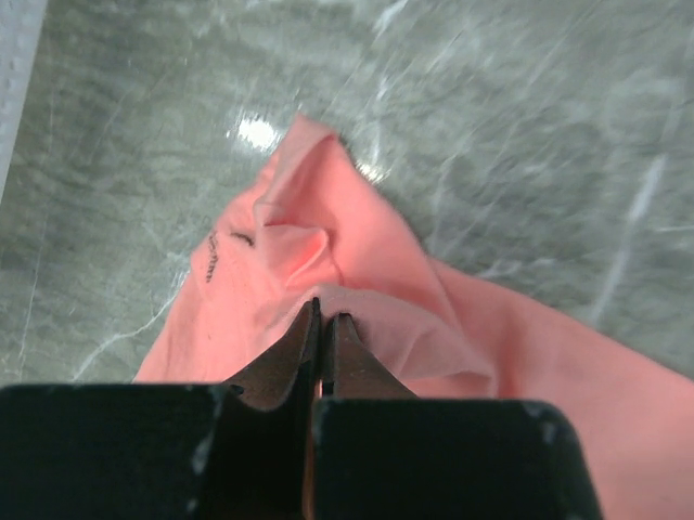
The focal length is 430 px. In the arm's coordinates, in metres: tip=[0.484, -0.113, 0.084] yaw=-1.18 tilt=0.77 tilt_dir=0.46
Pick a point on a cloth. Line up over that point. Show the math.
Cloth: pixel (309, 233)
Going straight down, the gripper lands at: (341, 286)
Gap right in the image ~ -0.014 m
Gap up in the image ~ 0.025 m
Image right, in the arm's axes = (cos(yaw), sin(yaw)) = (cos(-1.18), sin(-1.18)) = (0.381, -0.925)
Image up, in the arm's axes = (-sin(yaw), cos(yaw)) = (0.925, 0.381)
Move = gap right * image right + gap up * image up = -0.014 * (0.381, -0.925) + 0.025 * (0.925, 0.381) = (0.018, 0.022) m
Goal = tip + move = (0.484, -0.113) + (0.018, 0.022) = (0.502, -0.091) m
Length of the move = sqrt(0.018**2 + 0.022**2) = 0.028 m
Lined up before the move (within 0.02 m)? 0.028 >= 0.02, so no
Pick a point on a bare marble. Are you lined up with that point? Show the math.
Bare marble: pixel (524, 127)
Going straight down, the gripper lands at: (341, 286)
Gap right in the image ~ 0.083 m
Gap up in the image ~ 0.076 m
Image right, in the arm's axes = (cos(yaw), sin(yaw)) = (cos(-1.18), sin(-1.18)) = (0.381, -0.925)
Image up, in the arm's axes = (-sin(yaw), cos(yaw)) = (0.925, 0.381)
Move = gap right * image right + gap up * image up = 0.083 * (0.381, -0.925) + 0.076 * (0.925, 0.381) = (0.102, -0.048) m
Goal = tip + move = (0.484, -0.113) + (0.102, -0.048) = (0.586, -0.161) m
Length of the move = sqrt(0.102**2 + (-0.048)**2) = 0.113 m
Lined up (within 0.02 m)? 0.113 >= 0.02, so no
